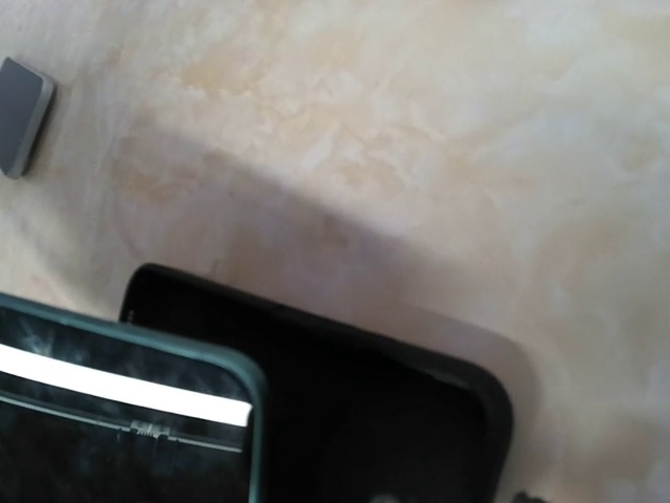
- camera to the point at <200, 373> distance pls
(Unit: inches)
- ~4.4 inches
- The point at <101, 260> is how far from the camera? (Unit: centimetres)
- ~24.0 centimetres
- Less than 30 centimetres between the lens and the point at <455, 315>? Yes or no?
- Yes
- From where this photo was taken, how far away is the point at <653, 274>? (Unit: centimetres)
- ~10.1 centimetres
